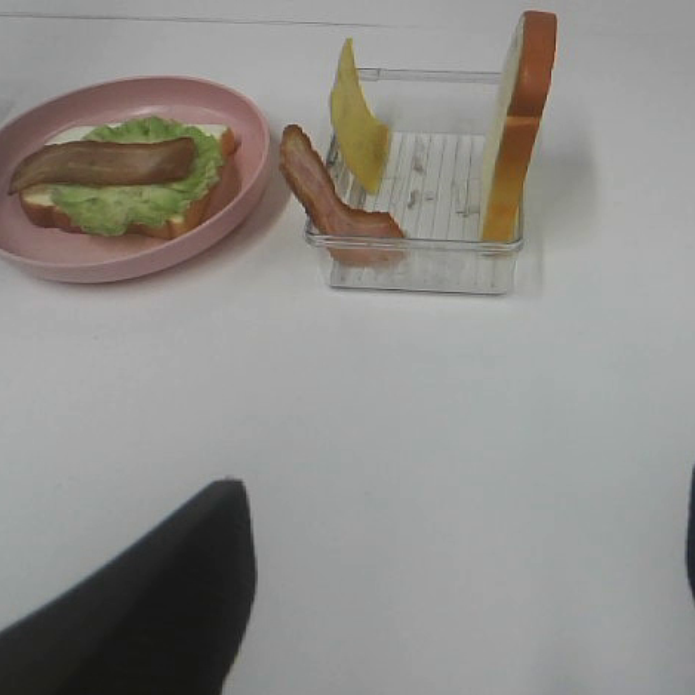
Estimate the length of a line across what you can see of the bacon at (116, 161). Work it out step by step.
Actual span ≈ 12.1 cm
Edges: (16, 169), (194, 156)
Span in the image = sqrt((194 - 16)^2 + (169 - 156)^2) = 178 px
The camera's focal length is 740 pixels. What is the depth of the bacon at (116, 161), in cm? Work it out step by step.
Distance from the camera = focal length * actual span / span in the image = 740 * 12.1 / 178 = 50.3 cm
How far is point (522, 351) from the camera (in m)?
0.444
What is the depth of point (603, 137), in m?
0.582
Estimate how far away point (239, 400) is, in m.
0.423
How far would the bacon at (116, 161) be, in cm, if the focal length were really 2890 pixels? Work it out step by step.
Distance from the camera = focal length * actual span / span in the image = 2890 * 12.1 / 178 = 196.5 cm
